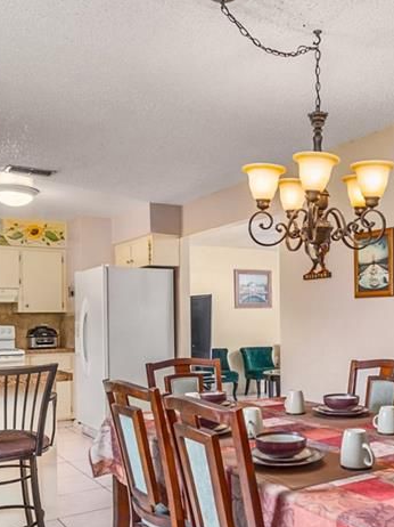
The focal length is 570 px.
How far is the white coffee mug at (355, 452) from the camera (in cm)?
175.1
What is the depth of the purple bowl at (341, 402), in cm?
265.4
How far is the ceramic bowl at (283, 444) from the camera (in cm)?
180.7
